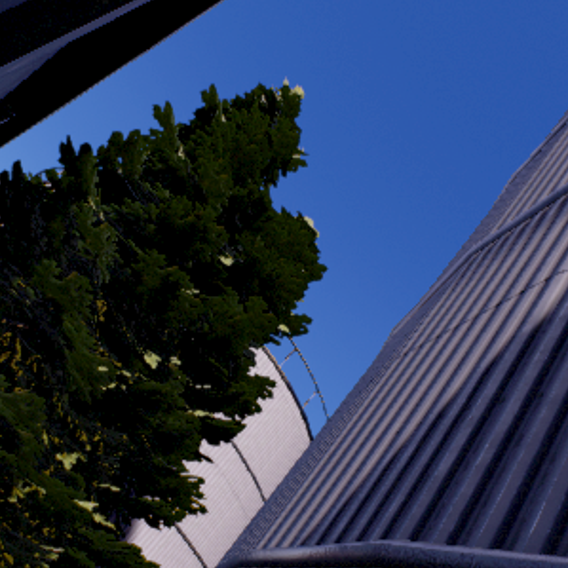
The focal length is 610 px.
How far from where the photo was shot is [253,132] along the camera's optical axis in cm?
1352

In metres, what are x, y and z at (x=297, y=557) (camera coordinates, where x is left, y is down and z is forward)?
(-0.06, 1.26, 2.73)

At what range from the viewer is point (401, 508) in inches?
93.4

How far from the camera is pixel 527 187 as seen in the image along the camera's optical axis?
221 inches

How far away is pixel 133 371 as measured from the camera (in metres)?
11.4

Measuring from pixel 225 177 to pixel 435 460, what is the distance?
998 cm

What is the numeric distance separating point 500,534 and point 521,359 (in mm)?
986

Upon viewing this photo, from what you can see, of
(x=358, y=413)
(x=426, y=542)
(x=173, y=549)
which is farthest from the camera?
(x=173, y=549)

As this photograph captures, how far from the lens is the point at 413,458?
8.78 feet

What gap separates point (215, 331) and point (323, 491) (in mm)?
11722

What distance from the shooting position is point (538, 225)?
4218 millimetres

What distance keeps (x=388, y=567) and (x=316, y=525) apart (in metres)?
0.91

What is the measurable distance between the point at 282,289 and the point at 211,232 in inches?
208

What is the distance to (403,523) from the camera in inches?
88.8

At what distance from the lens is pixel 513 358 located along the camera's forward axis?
2.73 m

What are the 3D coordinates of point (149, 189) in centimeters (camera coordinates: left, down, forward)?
(265, -181, 1193)

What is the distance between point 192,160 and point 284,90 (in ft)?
9.33

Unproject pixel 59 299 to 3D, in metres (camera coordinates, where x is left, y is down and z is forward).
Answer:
(3.56, 0.27, 9.52)

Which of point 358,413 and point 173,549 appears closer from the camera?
point 358,413

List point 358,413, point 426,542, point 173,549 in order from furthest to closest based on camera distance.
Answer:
point 173,549 → point 358,413 → point 426,542

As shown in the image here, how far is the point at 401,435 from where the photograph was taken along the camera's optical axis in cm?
302
